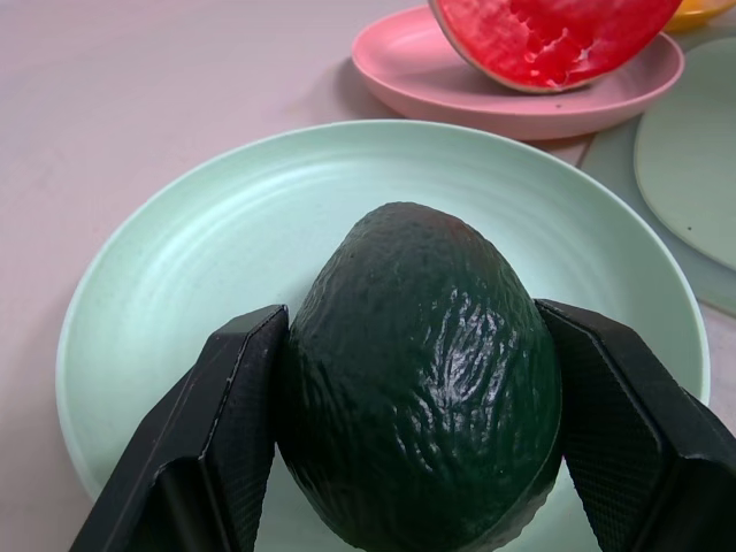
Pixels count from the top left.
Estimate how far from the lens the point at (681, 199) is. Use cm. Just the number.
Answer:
19.3
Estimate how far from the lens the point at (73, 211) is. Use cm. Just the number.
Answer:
20.4
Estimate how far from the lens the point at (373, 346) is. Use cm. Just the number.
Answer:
7.3
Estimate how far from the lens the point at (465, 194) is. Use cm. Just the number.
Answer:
19.2
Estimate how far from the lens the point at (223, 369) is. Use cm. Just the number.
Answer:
7.2
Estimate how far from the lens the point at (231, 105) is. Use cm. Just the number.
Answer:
27.1
